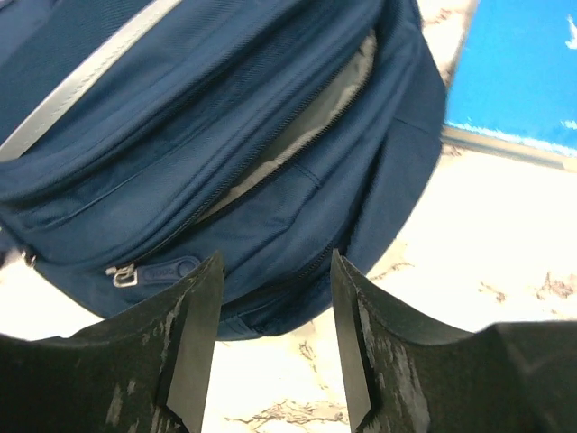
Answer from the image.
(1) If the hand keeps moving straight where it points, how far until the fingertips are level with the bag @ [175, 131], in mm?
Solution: 55 mm.
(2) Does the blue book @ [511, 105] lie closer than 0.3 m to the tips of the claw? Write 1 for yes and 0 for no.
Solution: 1
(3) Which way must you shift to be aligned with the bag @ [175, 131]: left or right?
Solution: Left.
